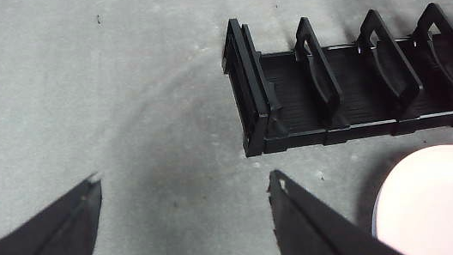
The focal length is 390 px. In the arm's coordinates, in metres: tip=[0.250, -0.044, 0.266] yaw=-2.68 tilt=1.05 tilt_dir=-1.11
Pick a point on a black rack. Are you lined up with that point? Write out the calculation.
Black rack: at (312, 94)
Spot straight below the gripper: below the image
Offset right in the image ≈ 0.135 m
Offset up in the image ≈ 0.214 m
Image right, in the arm's axes = (cos(yaw), sin(yaw)) = (cos(-2.68), sin(-2.68)) = (-0.895, -0.445)
Image up, in the arm's axes = (-sin(yaw), cos(yaw)) = (0.445, -0.895)
Move = offset right · image right + offset up · image up = 0.135 · (-0.895, -0.445) + 0.214 · (0.445, -0.895) = (-0.026, -0.252) m
Goal = tip + move = (0.250, -0.044) + (-0.026, -0.252) = (0.224, -0.296) m
Distance to move = √((-0.026)² + (-0.252)²) = 0.253 m
Lined up (within 0.02 m)? 0.253 ≥ 0.02, so no
